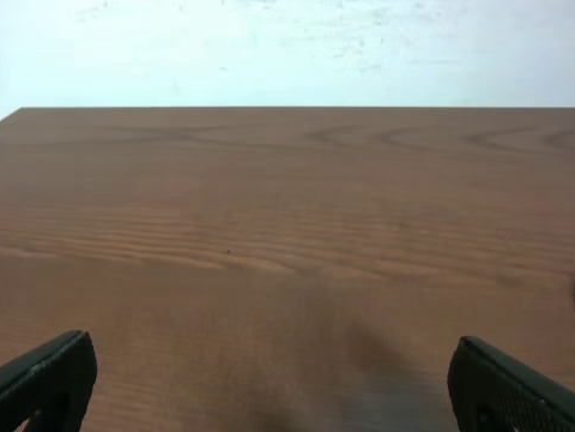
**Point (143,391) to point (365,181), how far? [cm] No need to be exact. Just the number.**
30

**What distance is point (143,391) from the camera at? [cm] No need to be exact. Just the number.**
25

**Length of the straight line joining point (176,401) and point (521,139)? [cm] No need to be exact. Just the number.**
49

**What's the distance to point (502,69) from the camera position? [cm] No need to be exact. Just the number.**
57

